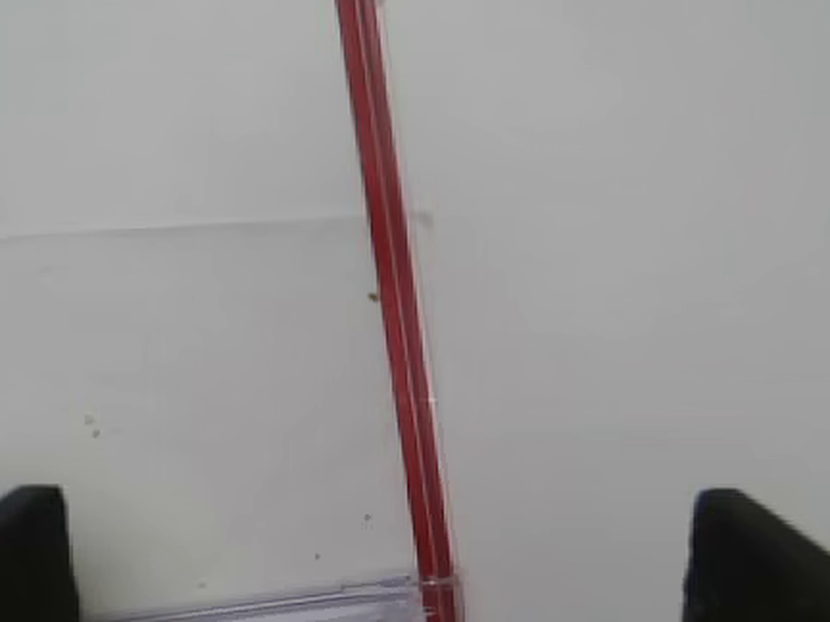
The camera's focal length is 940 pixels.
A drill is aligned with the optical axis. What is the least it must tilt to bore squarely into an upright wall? 77 deg
